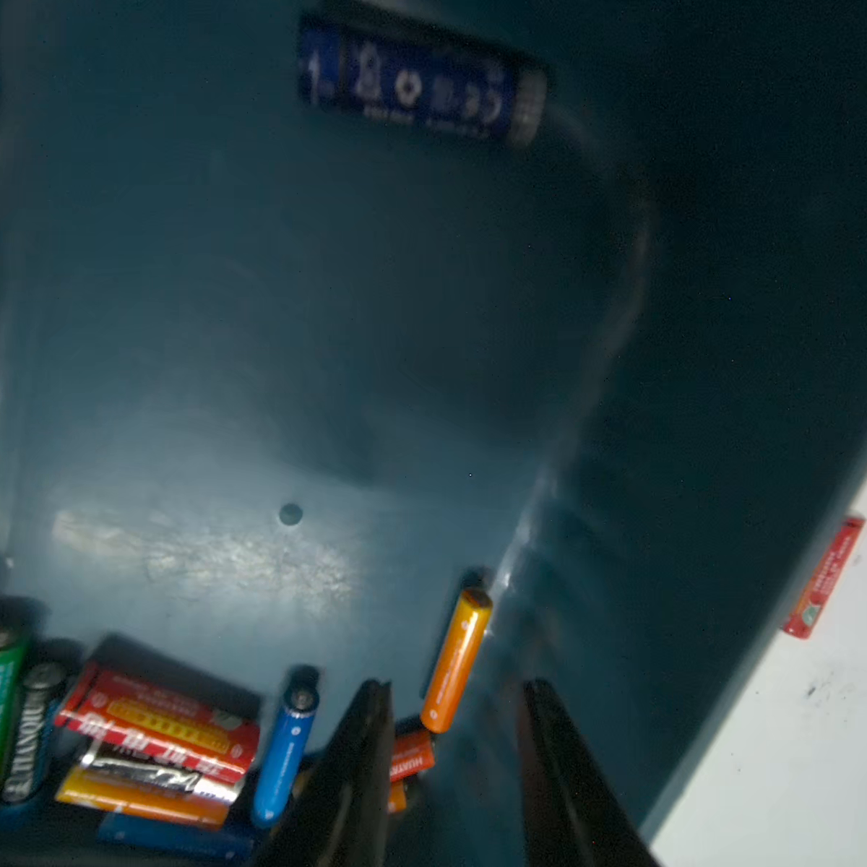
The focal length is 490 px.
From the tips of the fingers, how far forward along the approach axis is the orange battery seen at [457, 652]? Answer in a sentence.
Moving straight along its axis, the tool tip reaches the level of the orange battery seen at [457, 652] after 1.5 in.
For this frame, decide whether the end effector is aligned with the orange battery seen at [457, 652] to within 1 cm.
nope
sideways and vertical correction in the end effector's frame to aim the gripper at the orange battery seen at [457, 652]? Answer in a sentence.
To line the gripper up with the orange battery seen at [457, 652] in its own frame, it should move 0.1 in to the right and 1.2 in down.
